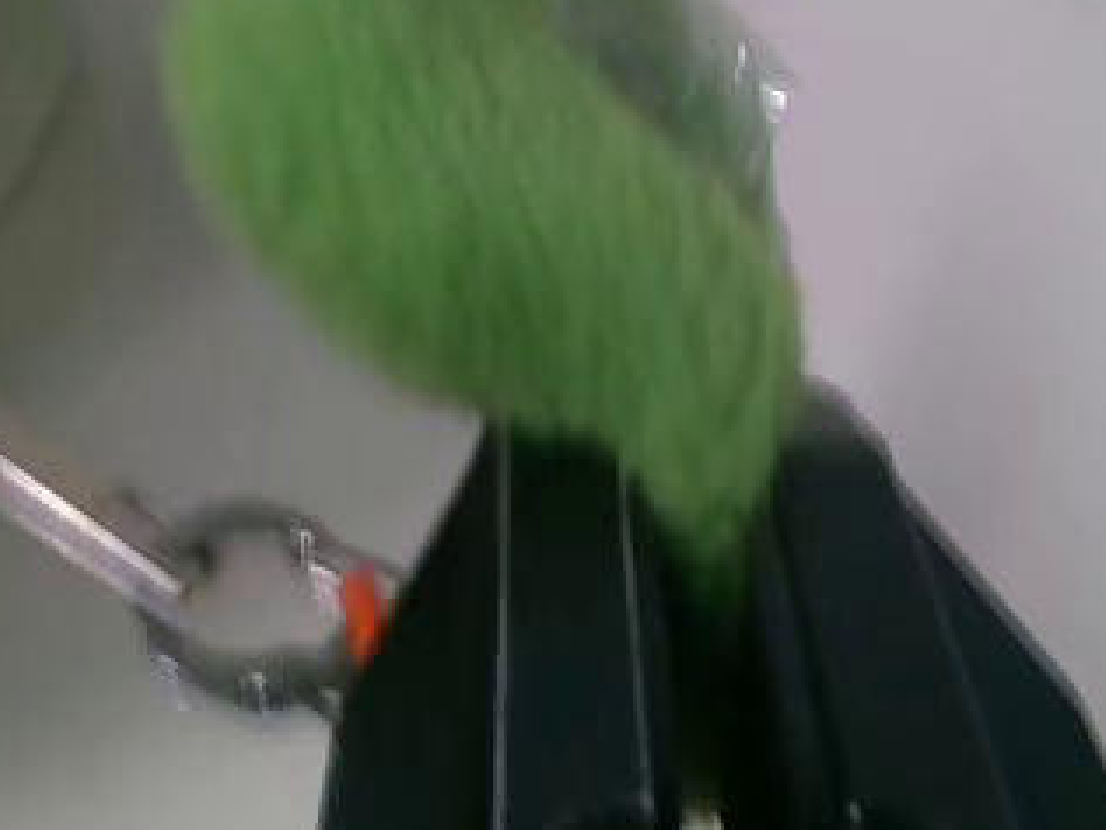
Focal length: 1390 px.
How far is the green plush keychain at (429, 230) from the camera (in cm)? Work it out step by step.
Actual span ≈ 2.0 cm
Edge pixels: (310, 310), (628, 99)
Span in pixels = sqrt((628 - 310)^2 + (310 - 99)^2) = 382 px
Distance from the camera = focal length * actual span / span in pixels = 1390 * 2.0 / 382 = 7.3 cm
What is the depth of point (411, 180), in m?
0.07
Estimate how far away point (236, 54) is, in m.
0.07
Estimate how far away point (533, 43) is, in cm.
7.2
